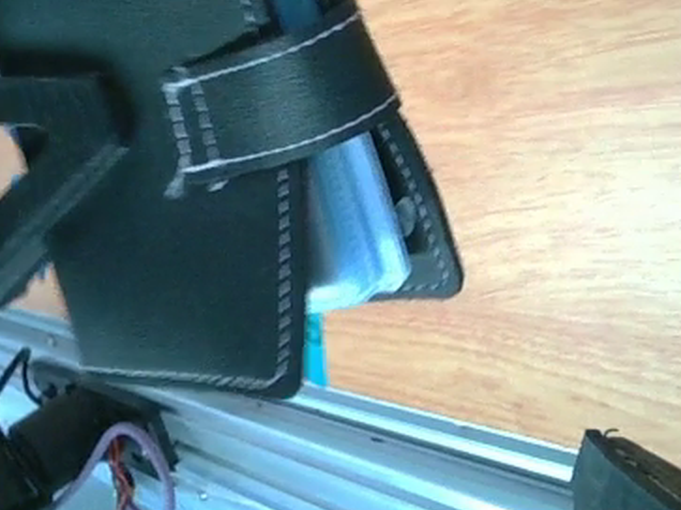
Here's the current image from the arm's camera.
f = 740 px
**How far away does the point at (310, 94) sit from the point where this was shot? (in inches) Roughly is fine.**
4 in

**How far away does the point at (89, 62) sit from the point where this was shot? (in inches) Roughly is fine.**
5 in

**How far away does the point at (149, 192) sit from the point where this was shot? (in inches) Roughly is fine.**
5 in

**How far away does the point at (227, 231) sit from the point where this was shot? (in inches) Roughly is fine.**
5 in

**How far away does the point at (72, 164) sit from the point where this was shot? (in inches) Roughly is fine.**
5 in

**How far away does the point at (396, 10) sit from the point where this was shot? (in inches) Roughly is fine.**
10 in

